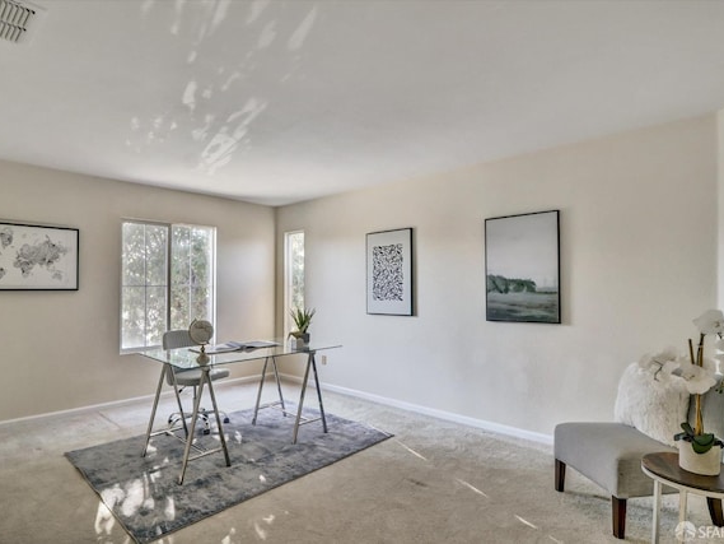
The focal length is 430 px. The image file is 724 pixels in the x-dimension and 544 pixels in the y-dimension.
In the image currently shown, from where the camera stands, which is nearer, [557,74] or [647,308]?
[557,74]

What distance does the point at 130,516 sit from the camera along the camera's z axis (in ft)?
7.69

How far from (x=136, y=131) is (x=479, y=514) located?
3398 millimetres

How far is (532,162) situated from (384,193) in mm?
1628

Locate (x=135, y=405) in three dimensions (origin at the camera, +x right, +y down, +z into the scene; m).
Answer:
(-2.42, 1.42, 4.54)

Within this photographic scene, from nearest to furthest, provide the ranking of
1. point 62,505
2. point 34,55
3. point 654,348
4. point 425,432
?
point 34,55 → point 62,505 → point 654,348 → point 425,432

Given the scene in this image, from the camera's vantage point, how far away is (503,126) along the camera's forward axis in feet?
10.2

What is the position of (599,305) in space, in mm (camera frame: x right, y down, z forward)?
(1812, 252, 3316)

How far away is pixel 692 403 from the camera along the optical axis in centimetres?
238

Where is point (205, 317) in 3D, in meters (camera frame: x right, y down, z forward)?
(-1.95, 0.57, 5.31)

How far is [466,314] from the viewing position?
13.4ft

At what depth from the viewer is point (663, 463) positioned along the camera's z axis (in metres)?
1.95

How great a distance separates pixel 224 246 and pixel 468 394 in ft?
11.4

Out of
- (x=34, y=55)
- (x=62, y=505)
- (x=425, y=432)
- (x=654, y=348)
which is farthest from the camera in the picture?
(x=425, y=432)

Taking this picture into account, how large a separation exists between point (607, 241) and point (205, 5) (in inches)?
120

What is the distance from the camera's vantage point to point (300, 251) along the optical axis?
5.86 metres

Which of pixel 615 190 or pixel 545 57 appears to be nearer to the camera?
pixel 545 57

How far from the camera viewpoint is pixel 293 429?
12.4 ft

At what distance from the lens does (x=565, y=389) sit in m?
3.46

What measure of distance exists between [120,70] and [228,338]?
12.5 ft

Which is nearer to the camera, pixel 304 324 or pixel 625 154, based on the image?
pixel 625 154

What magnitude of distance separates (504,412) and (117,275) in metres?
4.11

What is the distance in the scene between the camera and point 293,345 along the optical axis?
3.82 metres
